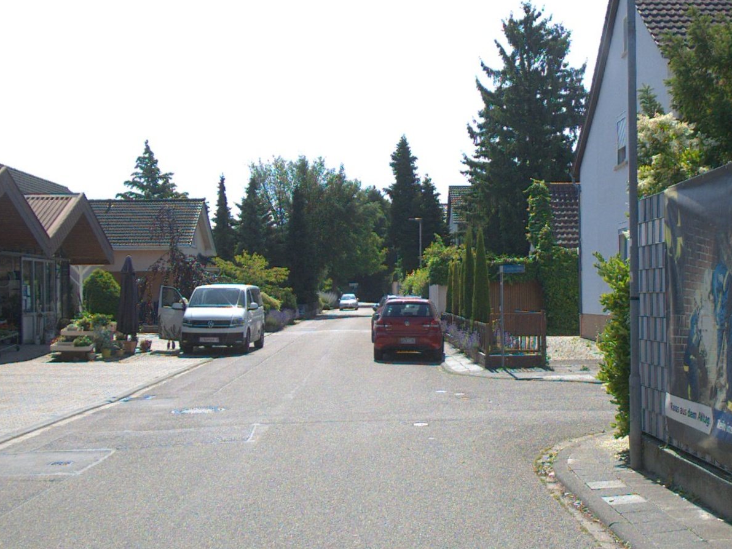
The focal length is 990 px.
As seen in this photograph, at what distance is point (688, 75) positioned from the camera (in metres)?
10.5

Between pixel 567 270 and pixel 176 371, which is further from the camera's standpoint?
pixel 567 270

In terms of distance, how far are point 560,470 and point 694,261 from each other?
235 centimetres

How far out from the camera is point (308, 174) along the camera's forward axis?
73.4 meters

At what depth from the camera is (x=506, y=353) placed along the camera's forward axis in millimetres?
21518

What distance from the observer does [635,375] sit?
8823 mm

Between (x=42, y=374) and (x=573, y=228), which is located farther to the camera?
(x=573, y=228)

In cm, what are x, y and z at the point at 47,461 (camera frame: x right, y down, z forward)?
(-327, 183, 1041)

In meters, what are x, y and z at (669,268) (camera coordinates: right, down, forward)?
(2.56, -0.05, 8.23)

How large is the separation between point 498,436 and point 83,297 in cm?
3028

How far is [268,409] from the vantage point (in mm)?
14212

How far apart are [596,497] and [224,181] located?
62181 millimetres

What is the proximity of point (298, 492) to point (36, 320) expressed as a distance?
1016 inches

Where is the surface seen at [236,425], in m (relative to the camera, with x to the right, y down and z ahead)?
(-1.62, 1.80, 12.50)

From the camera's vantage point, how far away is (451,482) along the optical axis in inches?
326

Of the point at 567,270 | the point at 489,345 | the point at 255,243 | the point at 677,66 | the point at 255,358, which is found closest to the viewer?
the point at 677,66

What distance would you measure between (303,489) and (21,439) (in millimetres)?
5623

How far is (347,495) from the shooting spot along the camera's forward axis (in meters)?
7.75

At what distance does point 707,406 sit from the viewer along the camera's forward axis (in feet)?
23.8

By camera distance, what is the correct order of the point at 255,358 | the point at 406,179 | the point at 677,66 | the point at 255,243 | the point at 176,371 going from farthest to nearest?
the point at 406,179, the point at 255,243, the point at 255,358, the point at 176,371, the point at 677,66

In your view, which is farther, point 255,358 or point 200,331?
point 200,331

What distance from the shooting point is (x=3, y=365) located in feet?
81.3

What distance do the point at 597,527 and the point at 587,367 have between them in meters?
14.1
